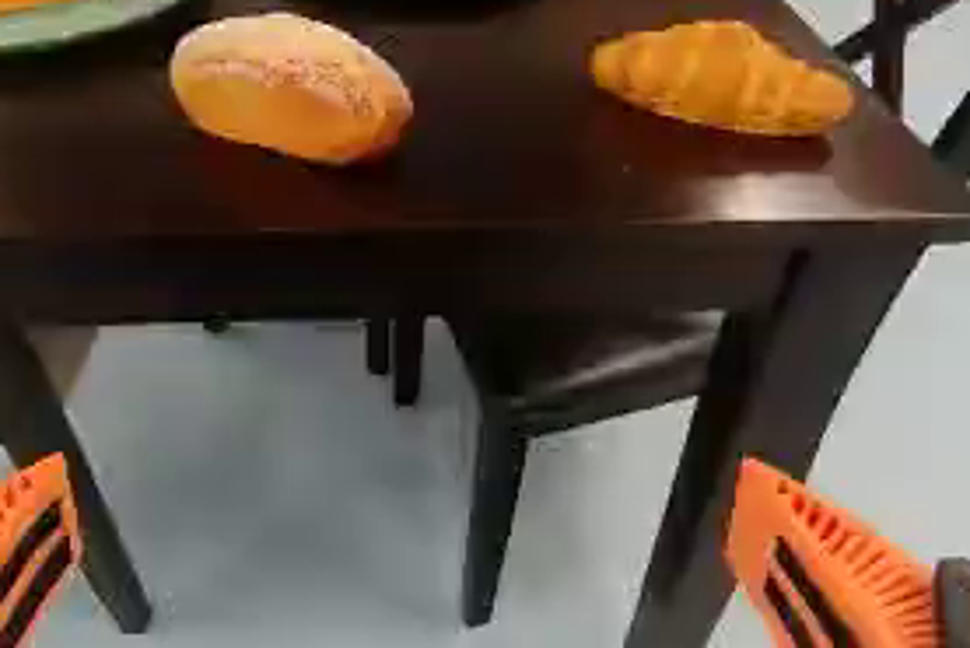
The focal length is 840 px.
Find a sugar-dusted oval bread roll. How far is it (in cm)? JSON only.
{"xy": [292, 89], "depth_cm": 41.0}
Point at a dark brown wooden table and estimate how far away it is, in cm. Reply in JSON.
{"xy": [92, 215], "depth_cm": 40.2}
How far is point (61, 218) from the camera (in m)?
0.40
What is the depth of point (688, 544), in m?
0.64
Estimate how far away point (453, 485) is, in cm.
109.9
